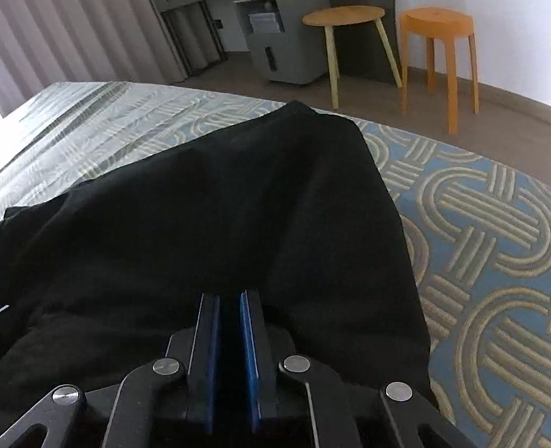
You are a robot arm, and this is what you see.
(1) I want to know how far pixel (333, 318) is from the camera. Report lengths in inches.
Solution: 4.7 in
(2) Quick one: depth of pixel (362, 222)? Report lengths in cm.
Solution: 13.5 cm
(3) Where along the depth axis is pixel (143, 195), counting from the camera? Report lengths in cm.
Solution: 17.0 cm
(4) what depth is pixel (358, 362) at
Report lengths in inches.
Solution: 4.2 in
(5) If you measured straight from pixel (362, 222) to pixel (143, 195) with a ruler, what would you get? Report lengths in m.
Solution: 0.115 m
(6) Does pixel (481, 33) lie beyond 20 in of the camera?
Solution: yes
